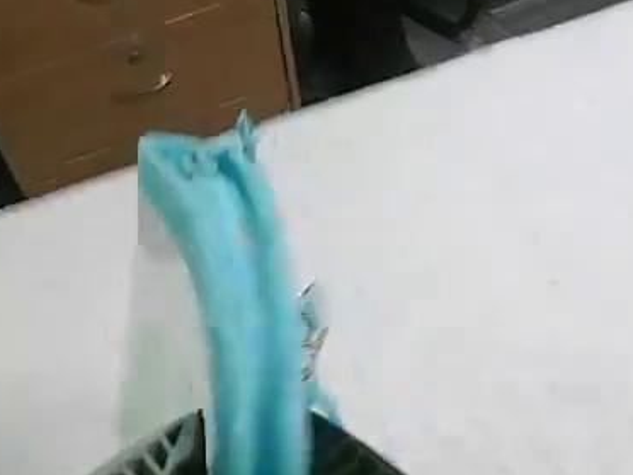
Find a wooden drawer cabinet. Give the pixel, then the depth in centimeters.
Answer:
(113, 34), 124.3 centimeters

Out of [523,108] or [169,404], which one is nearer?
[169,404]

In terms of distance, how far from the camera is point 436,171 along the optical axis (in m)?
0.398

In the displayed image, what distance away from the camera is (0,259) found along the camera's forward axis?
15.22 inches

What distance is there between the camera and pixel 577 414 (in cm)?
30.8

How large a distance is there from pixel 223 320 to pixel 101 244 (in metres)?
0.270

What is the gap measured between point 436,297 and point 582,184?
0.096 metres

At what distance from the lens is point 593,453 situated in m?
0.297

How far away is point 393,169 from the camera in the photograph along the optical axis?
0.401 m

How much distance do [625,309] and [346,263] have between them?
0.120 meters

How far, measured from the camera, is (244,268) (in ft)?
0.450

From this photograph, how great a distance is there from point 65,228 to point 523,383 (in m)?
0.238

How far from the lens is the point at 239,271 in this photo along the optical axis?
13.7 centimetres

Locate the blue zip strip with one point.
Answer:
[233, 274]

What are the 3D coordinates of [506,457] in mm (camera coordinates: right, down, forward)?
(72, 84, 299)

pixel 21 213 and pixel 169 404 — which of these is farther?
pixel 21 213

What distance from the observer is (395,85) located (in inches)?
17.51

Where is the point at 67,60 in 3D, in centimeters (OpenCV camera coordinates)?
(-40.7, -28.9, 124.4)
